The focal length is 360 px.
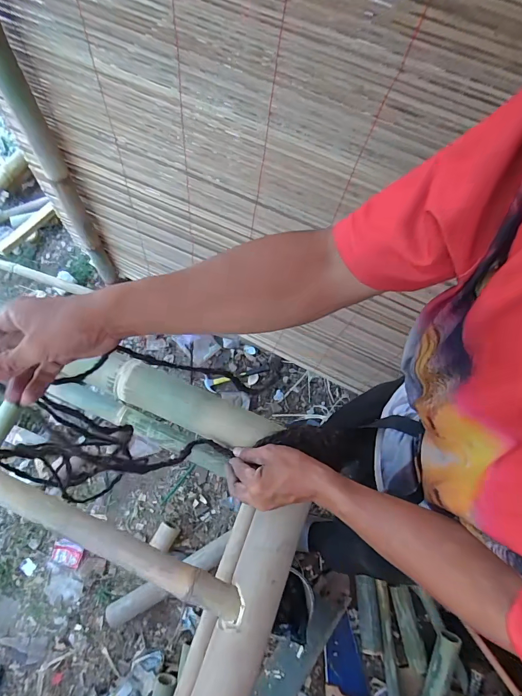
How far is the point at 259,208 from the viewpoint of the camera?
0.896 metres

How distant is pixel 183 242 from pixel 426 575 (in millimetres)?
1038

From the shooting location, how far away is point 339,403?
1436mm

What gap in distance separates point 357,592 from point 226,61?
1.486 m

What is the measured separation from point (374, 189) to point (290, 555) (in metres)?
0.670

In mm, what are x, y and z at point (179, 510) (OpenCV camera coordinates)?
(-303, 597, 1231)

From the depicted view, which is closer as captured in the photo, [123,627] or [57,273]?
[123,627]

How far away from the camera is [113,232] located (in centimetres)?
123.0

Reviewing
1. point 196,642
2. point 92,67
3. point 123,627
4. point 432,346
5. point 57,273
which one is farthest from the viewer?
point 57,273

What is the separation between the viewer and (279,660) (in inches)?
40.01

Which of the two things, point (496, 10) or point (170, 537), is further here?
point (170, 537)

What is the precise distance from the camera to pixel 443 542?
1.104 feet

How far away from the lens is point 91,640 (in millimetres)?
1043

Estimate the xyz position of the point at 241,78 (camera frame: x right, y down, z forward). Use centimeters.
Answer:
(-3.9, -45.9, 65.6)

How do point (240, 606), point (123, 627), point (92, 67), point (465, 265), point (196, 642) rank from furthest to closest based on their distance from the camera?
point (123, 627) > point (196, 642) > point (92, 67) > point (240, 606) > point (465, 265)

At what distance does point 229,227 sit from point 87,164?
0.432 m

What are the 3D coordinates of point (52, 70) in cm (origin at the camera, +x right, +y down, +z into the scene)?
(-45.1, -58.8, 77.9)

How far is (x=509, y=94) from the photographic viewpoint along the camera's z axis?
1.771 feet

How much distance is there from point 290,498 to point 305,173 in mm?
634

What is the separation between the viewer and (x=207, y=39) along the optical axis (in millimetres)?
622

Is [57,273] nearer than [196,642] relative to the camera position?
No

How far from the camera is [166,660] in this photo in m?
1.035

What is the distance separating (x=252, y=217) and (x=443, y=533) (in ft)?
2.615
